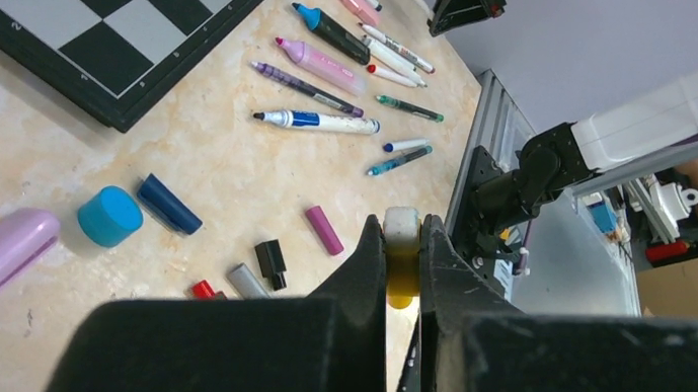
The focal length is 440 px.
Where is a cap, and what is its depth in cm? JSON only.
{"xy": [109, 218], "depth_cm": 21.2}
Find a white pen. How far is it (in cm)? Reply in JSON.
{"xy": [378, 35], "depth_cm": 51.5}
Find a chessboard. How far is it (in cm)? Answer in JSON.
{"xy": [106, 1], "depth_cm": 25.9}
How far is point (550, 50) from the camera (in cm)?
72.3
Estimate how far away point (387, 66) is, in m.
0.517
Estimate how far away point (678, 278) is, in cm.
331.5
